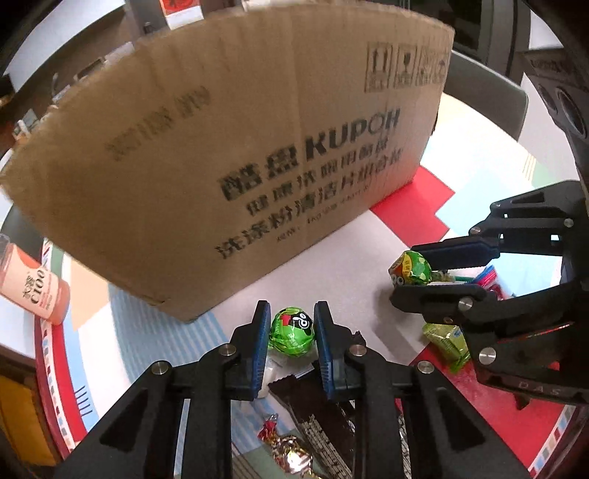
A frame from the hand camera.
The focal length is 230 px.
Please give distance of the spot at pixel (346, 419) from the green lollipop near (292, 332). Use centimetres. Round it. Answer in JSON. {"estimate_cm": 6}
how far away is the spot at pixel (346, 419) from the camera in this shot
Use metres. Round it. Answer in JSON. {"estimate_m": 0.10}
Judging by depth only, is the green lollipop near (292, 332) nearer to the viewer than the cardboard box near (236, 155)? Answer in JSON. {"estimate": false}
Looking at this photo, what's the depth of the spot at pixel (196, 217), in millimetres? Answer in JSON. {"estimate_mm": 84}
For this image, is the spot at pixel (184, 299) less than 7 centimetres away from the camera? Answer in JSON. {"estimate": false}
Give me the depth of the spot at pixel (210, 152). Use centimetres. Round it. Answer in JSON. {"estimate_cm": 7}
